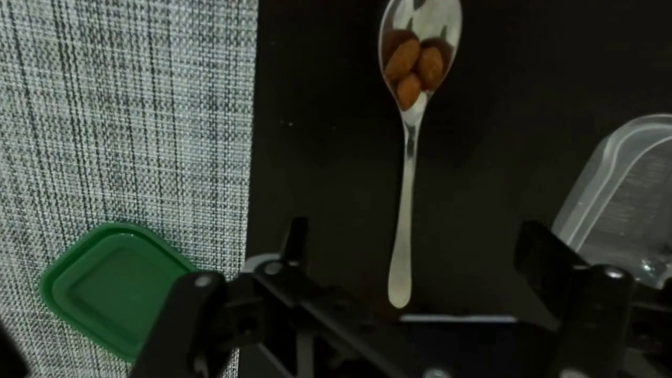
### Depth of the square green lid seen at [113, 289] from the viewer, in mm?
224 mm

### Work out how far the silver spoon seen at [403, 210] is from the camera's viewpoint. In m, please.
0.203 m

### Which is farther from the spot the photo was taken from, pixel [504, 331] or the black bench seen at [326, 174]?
the black bench seen at [326, 174]

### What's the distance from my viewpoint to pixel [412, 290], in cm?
22.9 cm

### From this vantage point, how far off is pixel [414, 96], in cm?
17.4 cm

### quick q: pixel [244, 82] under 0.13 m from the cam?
no

